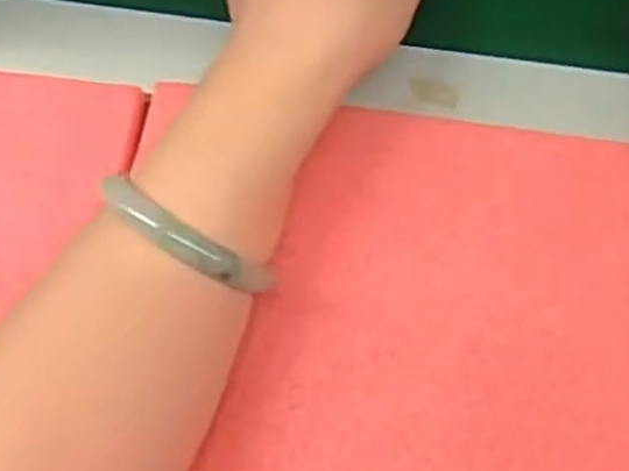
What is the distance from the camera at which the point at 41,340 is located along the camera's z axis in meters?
0.284

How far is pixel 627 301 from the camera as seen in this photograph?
0.327 m

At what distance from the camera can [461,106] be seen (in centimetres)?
36.9

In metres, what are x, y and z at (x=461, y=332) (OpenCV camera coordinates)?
(0.059, 0.038, 0.331)

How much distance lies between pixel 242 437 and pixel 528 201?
5.83 inches

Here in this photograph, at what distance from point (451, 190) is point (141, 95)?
0.140 meters

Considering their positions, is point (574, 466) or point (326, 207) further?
point (326, 207)

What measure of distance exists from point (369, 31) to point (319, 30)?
2.4 centimetres

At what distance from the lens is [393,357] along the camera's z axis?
0.332 metres

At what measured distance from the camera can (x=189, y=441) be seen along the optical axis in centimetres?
30.7

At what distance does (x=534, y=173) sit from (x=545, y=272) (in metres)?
0.042

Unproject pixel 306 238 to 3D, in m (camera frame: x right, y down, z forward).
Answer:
(-0.002, 0.001, 0.348)

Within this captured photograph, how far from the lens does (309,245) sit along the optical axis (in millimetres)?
347

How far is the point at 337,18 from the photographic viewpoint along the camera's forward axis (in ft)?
1.017

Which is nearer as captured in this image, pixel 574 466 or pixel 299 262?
pixel 574 466

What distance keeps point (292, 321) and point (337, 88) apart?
9.4 centimetres

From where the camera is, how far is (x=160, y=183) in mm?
297

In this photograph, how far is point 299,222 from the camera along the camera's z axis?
35.0cm

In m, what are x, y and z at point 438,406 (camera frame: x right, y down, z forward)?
(0.049, 0.067, 0.324)

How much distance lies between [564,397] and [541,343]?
23 mm
